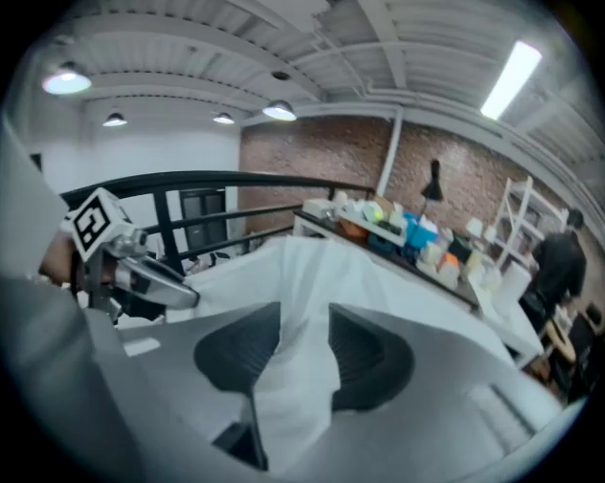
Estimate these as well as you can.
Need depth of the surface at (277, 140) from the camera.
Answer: 3.815 meters or so.
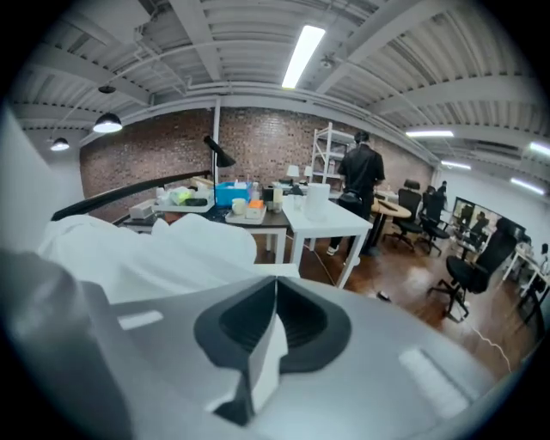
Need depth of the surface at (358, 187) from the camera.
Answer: 1.142 meters or so.
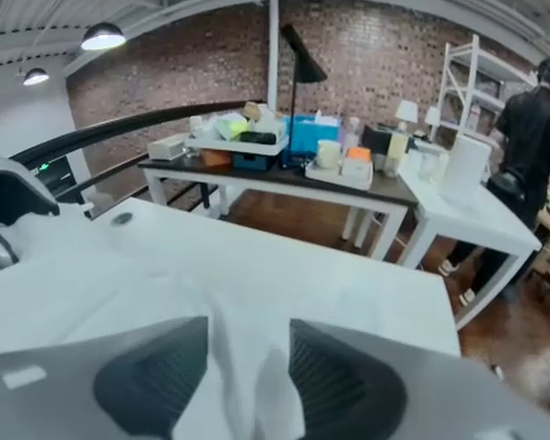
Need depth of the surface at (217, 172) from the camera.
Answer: 0.730 meters or so.
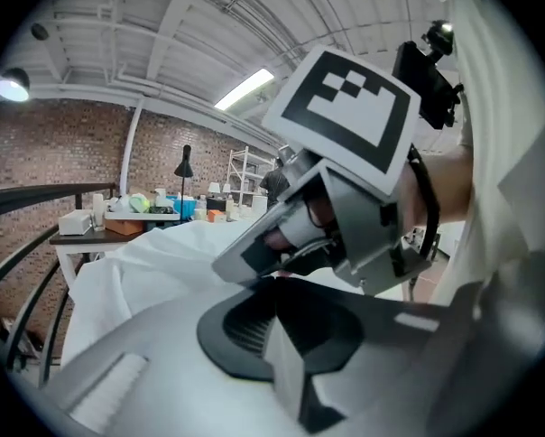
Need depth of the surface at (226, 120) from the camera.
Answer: 2.551 meters or so.
